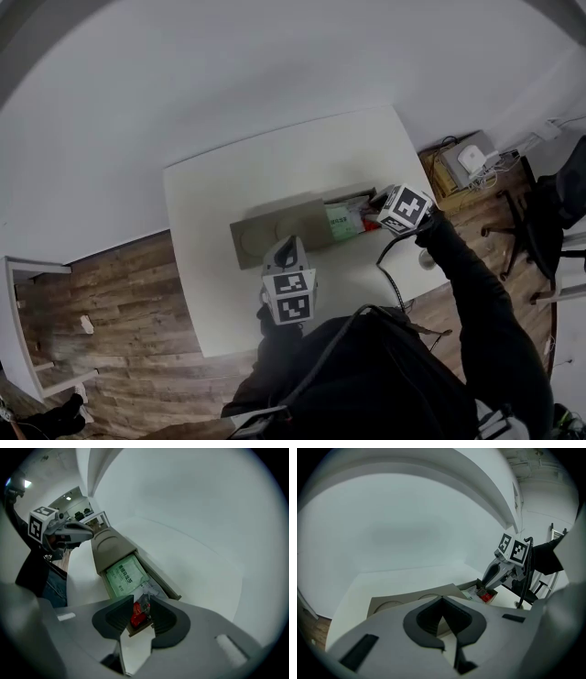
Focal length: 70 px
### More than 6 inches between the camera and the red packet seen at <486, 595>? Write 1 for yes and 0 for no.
1

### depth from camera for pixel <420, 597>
6.0 inches

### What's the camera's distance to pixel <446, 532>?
16.5 inches

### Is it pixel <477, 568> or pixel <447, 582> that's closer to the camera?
Pixel <447, 582>

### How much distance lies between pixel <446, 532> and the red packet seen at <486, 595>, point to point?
16.1 inches

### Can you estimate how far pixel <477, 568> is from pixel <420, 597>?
29.3 inches

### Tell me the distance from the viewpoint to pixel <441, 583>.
12.4 inches

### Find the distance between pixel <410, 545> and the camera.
13.9 inches

